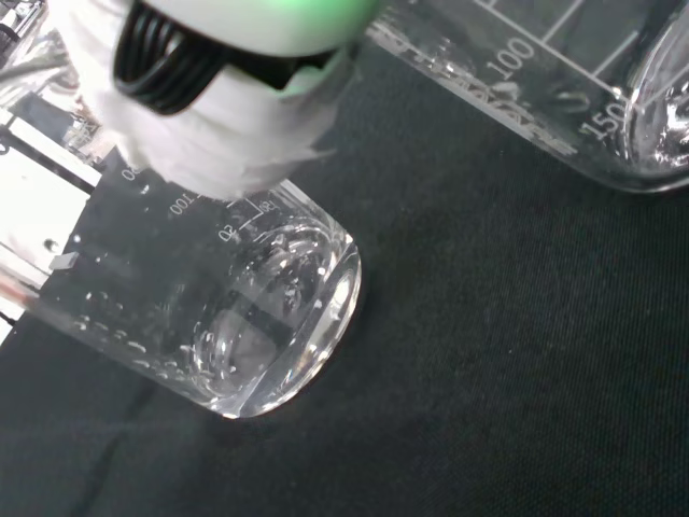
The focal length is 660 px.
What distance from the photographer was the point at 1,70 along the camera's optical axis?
0.119 meters

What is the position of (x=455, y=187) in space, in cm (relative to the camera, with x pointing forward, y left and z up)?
(17.4, -2.9, 1.9)

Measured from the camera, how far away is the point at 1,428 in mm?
327

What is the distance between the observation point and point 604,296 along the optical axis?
122 millimetres

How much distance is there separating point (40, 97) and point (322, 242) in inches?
3.10

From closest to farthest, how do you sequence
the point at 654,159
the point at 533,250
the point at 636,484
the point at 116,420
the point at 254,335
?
the point at 636,484, the point at 654,159, the point at 533,250, the point at 254,335, the point at 116,420

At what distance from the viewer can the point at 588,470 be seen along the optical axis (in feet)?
0.346

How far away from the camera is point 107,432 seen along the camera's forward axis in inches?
9.39

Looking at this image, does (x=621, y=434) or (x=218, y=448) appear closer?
(x=621, y=434)

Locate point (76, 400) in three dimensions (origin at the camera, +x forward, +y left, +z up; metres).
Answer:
(0.278, 0.113, -0.059)

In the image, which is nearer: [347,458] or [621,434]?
[621,434]

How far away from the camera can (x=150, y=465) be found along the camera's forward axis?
203 mm

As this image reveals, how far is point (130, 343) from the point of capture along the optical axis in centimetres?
15.6

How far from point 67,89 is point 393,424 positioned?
3.68 inches

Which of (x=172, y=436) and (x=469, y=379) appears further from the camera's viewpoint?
(x=172, y=436)

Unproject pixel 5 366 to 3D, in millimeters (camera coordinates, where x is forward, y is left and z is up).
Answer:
(386, 198, -62)

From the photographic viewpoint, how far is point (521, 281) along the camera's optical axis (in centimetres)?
13.9

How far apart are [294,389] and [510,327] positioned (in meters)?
0.062

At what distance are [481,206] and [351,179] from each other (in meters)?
0.066

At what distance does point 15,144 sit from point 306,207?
7.5cm

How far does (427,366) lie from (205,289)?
0.187 feet

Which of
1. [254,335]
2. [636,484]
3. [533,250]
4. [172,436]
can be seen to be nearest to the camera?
[636,484]

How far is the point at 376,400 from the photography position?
14.9 cm
